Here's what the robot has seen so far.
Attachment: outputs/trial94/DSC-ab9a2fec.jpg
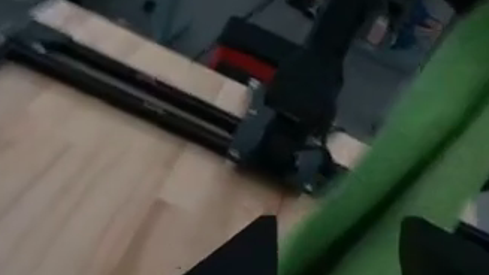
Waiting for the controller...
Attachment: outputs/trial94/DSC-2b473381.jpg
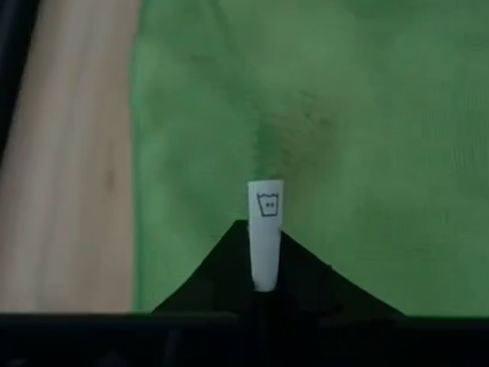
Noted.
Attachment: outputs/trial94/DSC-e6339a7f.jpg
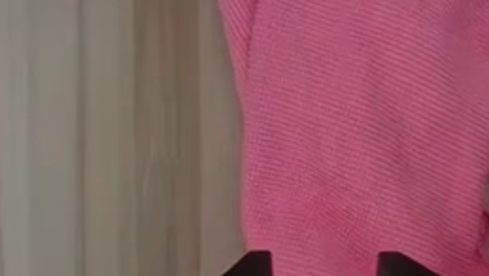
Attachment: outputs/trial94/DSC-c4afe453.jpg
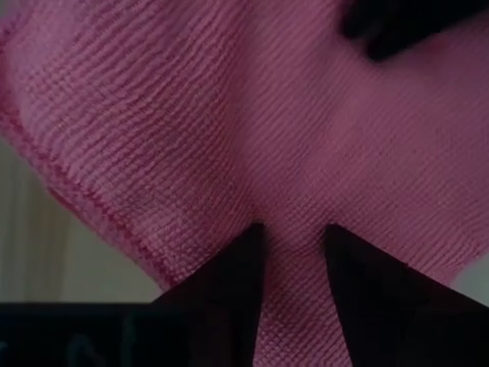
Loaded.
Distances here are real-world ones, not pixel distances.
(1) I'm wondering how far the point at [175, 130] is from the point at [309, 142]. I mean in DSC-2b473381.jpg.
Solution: 69mm
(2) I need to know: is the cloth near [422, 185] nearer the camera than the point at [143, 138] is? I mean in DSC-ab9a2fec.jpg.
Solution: yes
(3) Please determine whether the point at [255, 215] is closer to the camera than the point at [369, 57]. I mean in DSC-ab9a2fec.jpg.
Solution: yes
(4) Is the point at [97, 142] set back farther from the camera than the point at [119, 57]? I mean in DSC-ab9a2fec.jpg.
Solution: no
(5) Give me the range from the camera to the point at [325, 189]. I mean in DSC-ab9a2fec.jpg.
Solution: 656mm
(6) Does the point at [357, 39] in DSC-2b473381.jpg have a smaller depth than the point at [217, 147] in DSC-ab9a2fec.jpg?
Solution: yes
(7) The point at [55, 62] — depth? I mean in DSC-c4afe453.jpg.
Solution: 90mm
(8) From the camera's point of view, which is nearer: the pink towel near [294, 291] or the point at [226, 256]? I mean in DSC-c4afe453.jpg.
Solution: the point at [226, 256]
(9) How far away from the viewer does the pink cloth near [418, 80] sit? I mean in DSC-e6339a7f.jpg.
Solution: 218mm
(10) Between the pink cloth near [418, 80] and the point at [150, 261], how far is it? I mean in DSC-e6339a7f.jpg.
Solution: 129mm
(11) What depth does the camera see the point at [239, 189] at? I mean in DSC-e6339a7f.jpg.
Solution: 254mm
